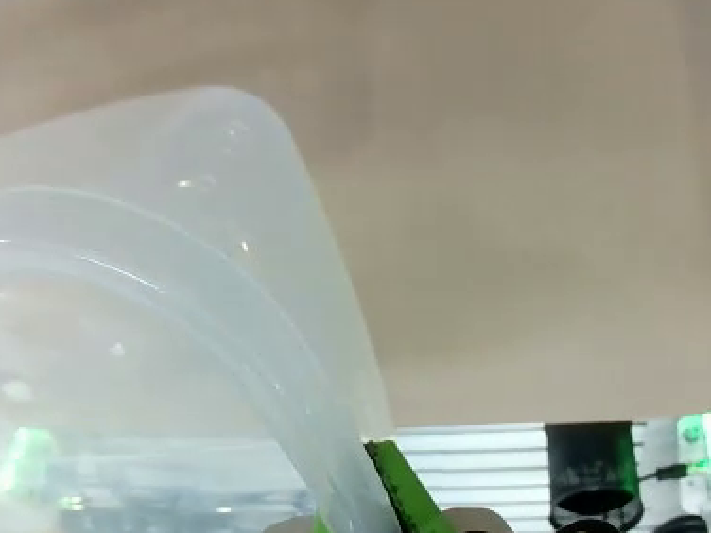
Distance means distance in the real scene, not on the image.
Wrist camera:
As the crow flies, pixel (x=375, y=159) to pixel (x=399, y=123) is 21 mm.
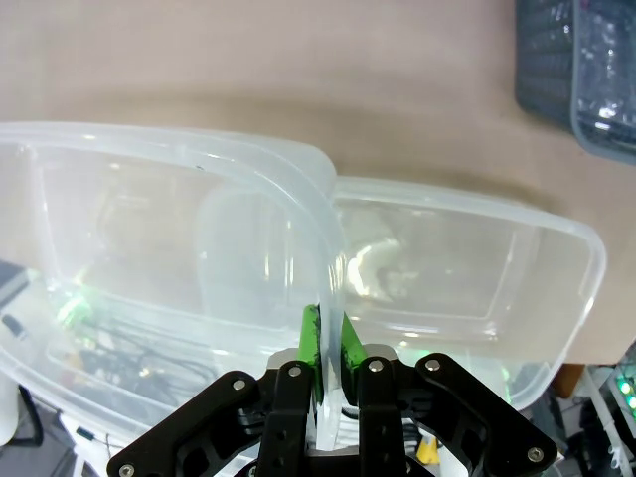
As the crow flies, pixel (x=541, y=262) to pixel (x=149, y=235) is 430 mm.
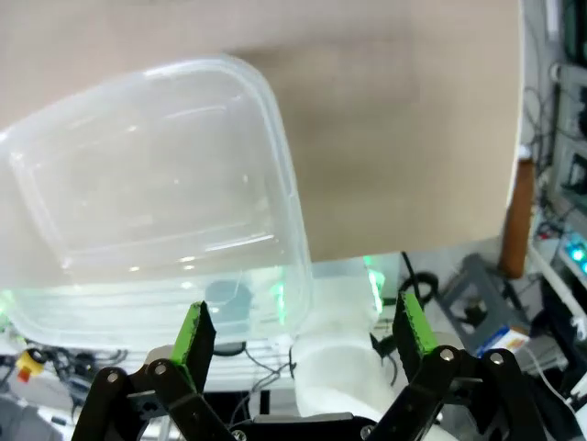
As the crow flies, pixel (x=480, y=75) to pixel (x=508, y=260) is 1528 mm.
